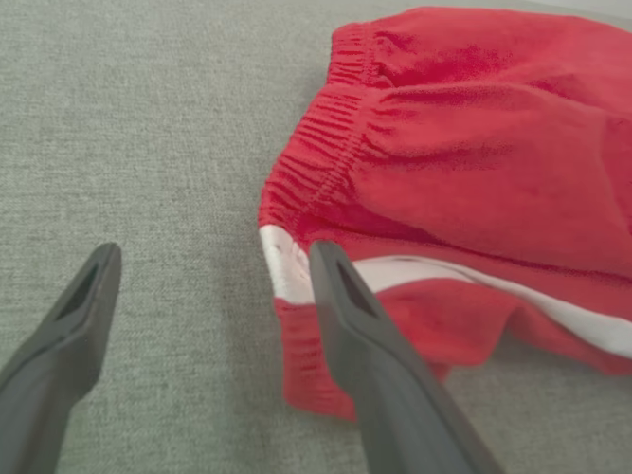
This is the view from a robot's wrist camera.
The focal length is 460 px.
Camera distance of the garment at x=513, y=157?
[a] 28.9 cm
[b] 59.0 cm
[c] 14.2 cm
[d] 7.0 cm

c

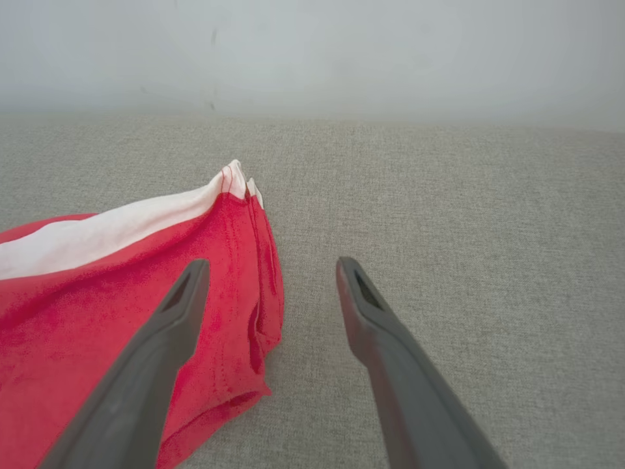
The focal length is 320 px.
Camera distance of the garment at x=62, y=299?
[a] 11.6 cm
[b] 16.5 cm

b

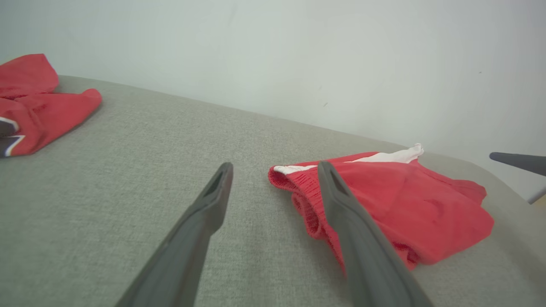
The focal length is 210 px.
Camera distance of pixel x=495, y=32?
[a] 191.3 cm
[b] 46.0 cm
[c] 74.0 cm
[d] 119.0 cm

b

